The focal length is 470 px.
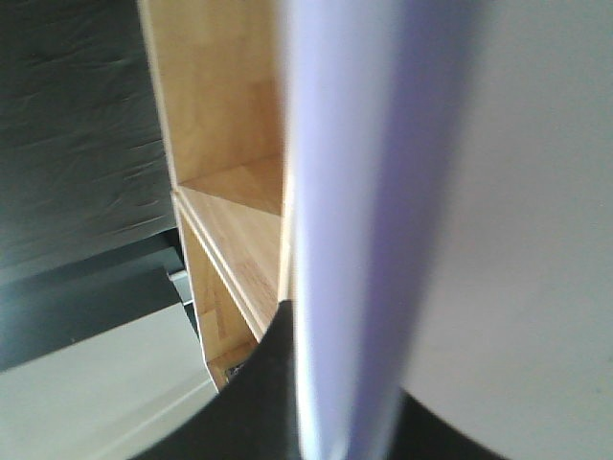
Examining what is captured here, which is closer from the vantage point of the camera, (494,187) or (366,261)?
(366,261)

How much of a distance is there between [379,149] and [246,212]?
0.60m

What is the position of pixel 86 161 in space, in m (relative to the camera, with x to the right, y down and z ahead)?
(-0.360, -0.088, 0.791)

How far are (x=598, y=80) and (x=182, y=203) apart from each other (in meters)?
0.60

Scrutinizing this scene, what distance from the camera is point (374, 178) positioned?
63 mm

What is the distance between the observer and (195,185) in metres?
0.72

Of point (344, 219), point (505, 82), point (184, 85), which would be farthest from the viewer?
point (184, 85)

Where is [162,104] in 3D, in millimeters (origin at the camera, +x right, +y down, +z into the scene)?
(-185, -143, 621)

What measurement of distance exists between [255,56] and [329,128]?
64.6cm

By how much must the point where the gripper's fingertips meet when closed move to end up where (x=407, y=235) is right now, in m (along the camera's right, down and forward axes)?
(0.018, -0.026, -0.035)

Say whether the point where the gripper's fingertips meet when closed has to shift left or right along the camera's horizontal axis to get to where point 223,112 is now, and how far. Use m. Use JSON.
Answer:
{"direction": "left", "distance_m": 0.117}

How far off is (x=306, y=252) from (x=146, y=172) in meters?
0.89

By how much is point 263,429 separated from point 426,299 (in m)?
0.20

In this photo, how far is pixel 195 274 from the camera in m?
0.81

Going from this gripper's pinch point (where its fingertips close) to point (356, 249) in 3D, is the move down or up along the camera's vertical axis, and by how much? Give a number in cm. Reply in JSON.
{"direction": "up", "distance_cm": 2.5}

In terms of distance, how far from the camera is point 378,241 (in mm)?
66

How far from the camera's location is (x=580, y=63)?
0.547ft

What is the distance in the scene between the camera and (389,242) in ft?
0.23

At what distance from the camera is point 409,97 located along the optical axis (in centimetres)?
6.4

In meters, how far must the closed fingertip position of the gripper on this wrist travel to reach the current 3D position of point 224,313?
0.85

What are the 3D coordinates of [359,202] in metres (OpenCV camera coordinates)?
(0.007, -0.002, 0.062)

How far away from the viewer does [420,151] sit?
0.255ft

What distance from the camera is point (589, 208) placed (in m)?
0.19

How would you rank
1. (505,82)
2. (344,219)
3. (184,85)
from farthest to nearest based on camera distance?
(184,85) → (505,82) → (344,219)

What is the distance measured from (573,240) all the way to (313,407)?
14.3 cm

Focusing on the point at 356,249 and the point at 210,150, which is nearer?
the point at 356,249

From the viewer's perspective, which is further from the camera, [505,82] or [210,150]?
[210,150]
